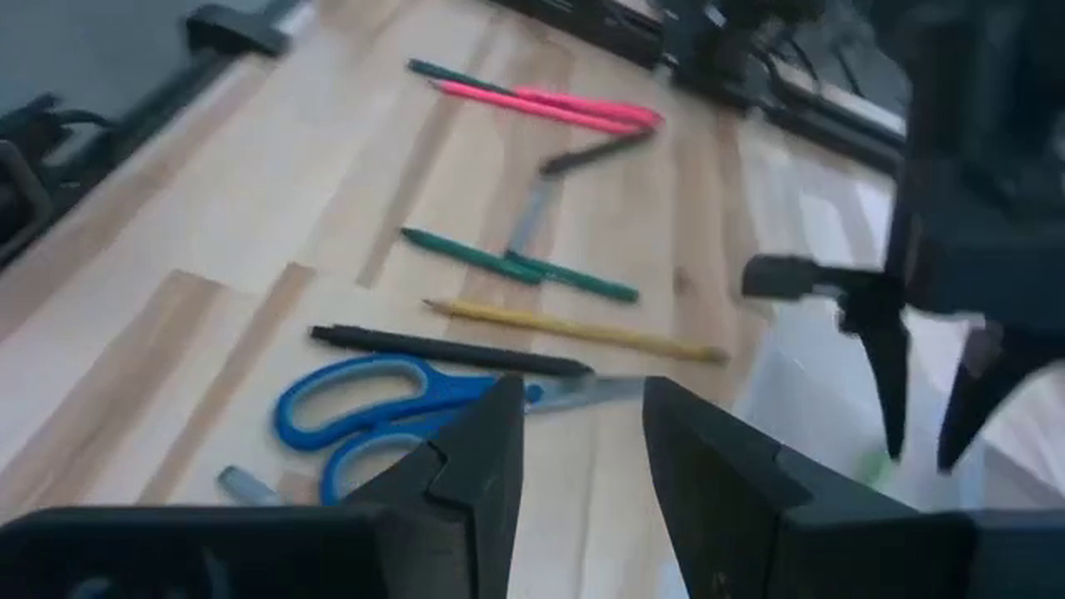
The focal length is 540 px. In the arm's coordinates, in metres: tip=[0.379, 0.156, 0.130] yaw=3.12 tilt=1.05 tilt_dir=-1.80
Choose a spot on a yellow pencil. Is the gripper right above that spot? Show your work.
Yellow pencil: pixel (653, 343)
Where the gripper would land: (437, 556)
Offset right in the image ≈ 0.116 m
Offset up in the image ≈ 0.128 m
Image right, in the arm's axes = (cos(yaw), sin(yaw)) = (cos(3.12), sin(3.12)) = (-1.000, 0.022)
Image up, in the arm's axes = (-sin(yaw), cos(yaw)) = (-0.022, -1.000)
Move = offset right * image right + offset up * image up = 0.116 * (-1.000, 0.022) + 0.128 * (-0.022, -1.000) = (-0.119, -0.125) m
Goal = tip + move = (0.379, 0.156) + (-0.119, -0.125) = (0.260, 0.031) m
Length of the move = sqrt((-0.119)^2 + (-0.125)^2) = 0.173 m
Lined up (within 0.02 m)? 0.173 >= 0.02, so no
